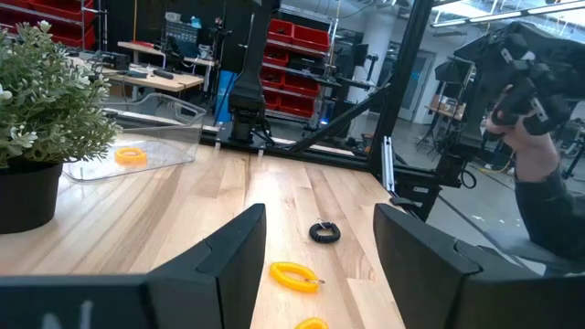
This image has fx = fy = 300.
deeper object, the black spring keychain at (x=322, y=238) vs the orange spring keychain at (x=307, y=286): black spring keychain
the orange spring keychain at (x=307, y=286) maximum length (centimetres): 6
